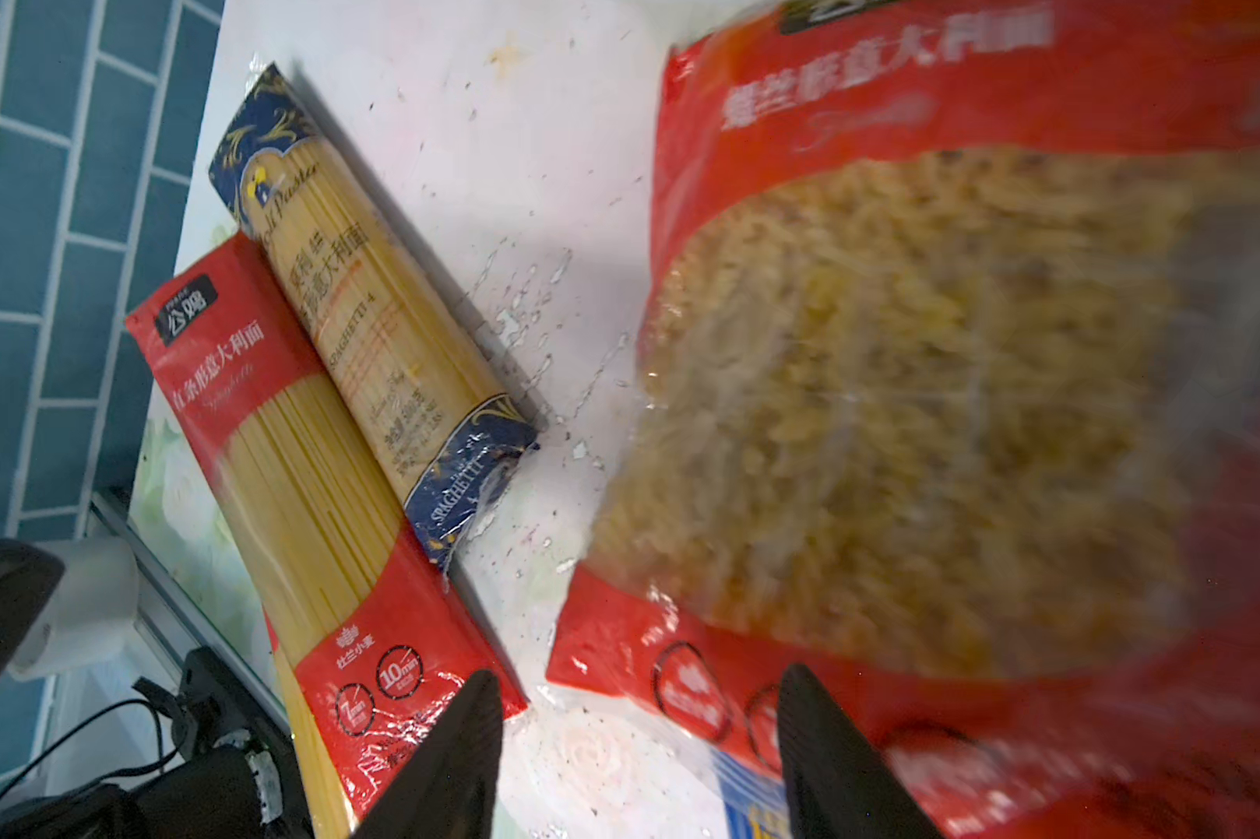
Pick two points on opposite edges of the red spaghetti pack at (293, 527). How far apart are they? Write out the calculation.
Real size ~ 8.3 cm
Opposite edges: (242, 558), (383, 475)
Size in the image = sqrt((383 - 242)**2 + (558 - 475)**2) = 164 px
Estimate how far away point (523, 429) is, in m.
0.23
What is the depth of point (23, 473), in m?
0.42
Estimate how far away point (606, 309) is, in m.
0.23
